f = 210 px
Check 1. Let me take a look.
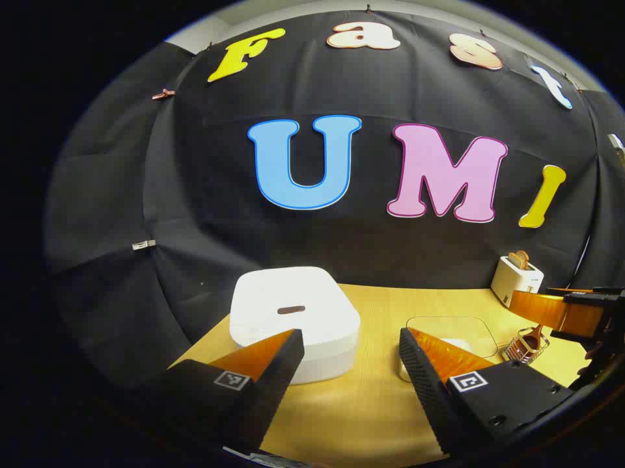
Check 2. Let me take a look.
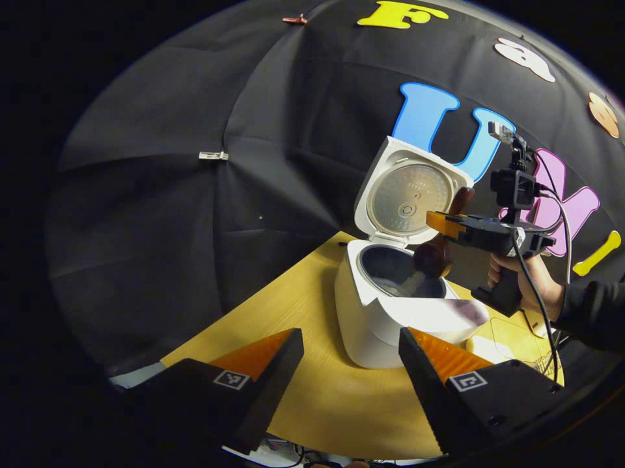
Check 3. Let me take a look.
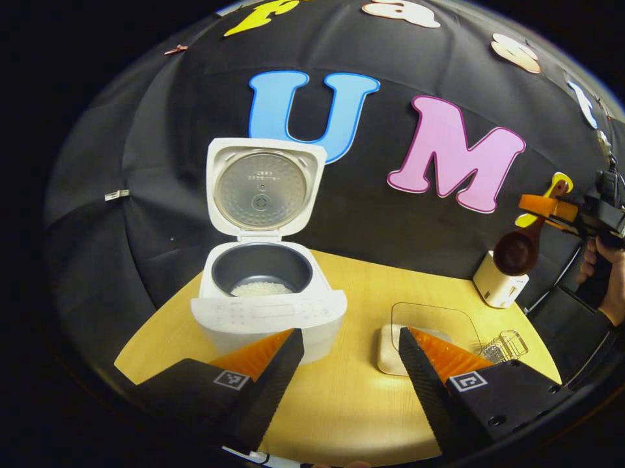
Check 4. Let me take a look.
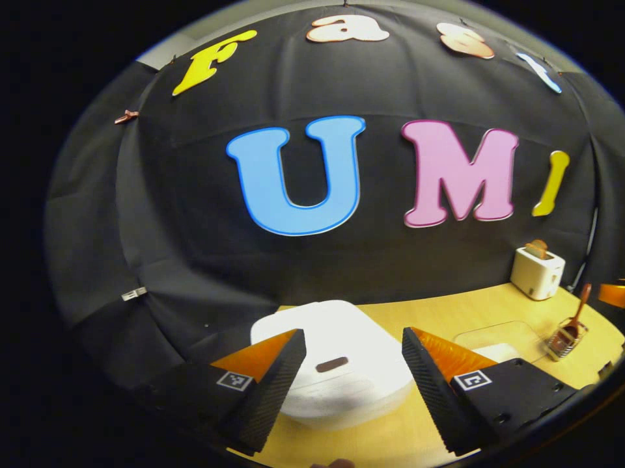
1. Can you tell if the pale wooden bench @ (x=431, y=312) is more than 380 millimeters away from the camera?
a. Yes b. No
a.
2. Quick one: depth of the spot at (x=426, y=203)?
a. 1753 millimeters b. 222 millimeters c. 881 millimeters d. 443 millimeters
d.
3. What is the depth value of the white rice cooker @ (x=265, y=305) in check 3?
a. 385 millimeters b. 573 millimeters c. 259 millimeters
c.
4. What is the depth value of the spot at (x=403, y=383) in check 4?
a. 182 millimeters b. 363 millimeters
a.
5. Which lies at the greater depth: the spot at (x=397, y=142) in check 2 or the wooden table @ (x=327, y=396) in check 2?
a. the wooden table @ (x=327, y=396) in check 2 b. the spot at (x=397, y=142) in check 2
b.
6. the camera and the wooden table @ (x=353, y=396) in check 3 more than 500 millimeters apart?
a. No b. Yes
a.
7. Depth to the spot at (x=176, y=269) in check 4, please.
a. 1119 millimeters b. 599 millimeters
b.
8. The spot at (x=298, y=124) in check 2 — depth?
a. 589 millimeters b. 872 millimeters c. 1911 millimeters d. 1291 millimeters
a.
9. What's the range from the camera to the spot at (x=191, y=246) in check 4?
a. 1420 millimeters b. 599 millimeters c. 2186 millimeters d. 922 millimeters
b.
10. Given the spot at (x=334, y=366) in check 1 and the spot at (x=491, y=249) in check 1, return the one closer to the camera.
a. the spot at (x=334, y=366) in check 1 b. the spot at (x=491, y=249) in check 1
a.
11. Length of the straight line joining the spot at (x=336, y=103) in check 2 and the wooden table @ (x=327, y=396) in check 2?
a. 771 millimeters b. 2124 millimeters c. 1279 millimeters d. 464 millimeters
a.
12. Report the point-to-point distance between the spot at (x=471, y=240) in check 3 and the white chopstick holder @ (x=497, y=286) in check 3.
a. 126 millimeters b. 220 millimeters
b.
